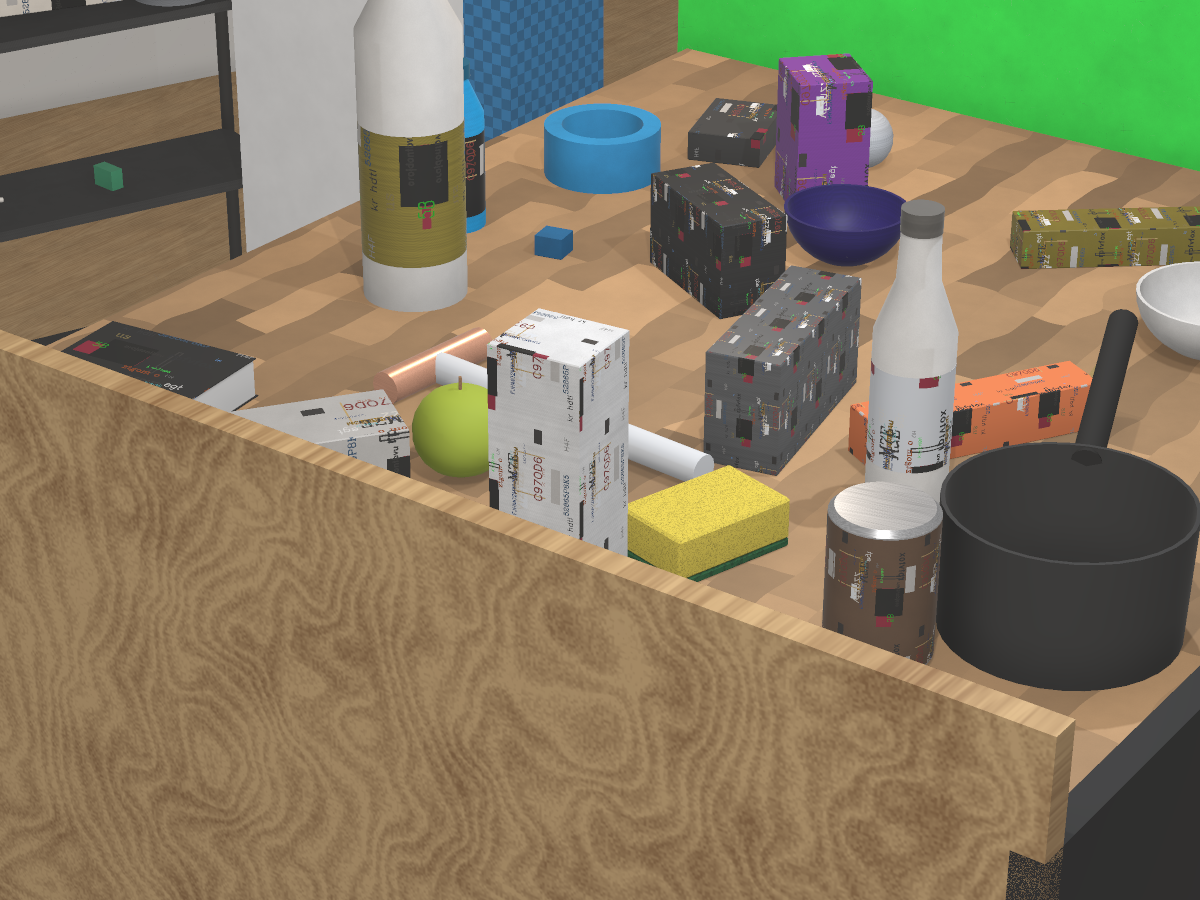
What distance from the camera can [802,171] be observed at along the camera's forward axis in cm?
247.2

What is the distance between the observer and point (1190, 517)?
5.993 ft

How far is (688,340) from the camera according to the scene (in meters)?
2.26

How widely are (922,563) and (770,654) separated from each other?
1.086ft

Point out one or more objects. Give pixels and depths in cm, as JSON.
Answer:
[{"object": "can", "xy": [883, 567], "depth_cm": 175.6}, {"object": "block", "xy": [553, 242], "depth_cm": 239.9}]

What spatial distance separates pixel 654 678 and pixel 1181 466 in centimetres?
69.3

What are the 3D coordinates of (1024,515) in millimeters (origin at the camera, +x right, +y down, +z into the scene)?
(293, 45, 1910)

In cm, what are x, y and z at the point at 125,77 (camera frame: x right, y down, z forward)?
(-92.8, -72.8, 541.0)

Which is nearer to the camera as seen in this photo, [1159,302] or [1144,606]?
[1144,606]

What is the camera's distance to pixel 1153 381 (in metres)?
2.19

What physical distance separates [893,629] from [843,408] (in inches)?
15.75

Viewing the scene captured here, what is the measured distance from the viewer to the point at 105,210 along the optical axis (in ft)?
11.72

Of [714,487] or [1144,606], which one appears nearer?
[1144,606]

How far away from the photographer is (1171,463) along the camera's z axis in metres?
2.07

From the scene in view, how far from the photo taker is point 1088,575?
5.720ft

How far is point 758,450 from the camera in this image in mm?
2044

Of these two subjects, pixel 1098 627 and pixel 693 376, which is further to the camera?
pixel 693 376

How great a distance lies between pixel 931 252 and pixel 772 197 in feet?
2.09
